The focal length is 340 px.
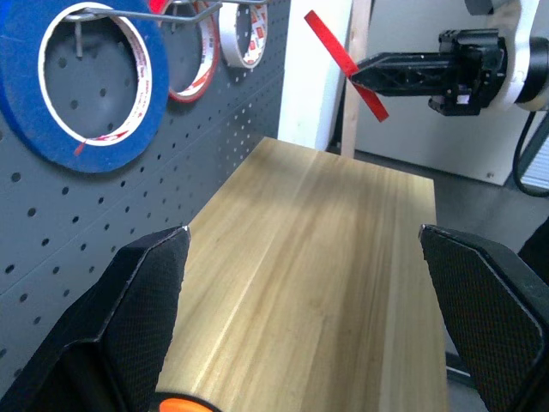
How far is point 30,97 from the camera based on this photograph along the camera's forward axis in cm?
16.3

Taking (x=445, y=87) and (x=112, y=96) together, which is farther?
(x=445, y=87)

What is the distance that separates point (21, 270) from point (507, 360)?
23.9 cm

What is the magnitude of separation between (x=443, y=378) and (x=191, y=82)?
0.341 m

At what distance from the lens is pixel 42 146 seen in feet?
0.579

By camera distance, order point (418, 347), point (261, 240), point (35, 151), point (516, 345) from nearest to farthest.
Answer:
point (516, 345)
point (35, 151)
point (418, 347)
point (261, 240)

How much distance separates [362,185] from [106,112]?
1.199ft

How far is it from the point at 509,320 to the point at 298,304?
0.271 meters

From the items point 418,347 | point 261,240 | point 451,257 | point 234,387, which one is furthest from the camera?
point 261,240

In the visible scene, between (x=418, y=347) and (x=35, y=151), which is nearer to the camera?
(x=35, y=151)

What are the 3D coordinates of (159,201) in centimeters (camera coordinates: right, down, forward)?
(-10.9, -0.5, 32.0)

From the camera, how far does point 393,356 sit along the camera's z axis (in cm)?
29.2

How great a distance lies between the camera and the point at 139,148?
24.4cm

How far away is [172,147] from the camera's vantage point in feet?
1.041

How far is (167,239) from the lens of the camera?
0.089 m

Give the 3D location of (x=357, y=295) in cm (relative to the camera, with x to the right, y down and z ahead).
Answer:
(8.4, 9.0, 33.8)

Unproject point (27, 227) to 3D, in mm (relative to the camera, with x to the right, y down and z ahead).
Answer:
(-144, 13, 196)

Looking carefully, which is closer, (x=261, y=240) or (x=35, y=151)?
(x=35, y=151)

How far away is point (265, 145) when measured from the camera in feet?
1.834

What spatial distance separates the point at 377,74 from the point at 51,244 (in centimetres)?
26.5

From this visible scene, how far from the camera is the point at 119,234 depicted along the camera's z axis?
278mm

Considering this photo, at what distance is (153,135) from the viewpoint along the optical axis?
0.255 m
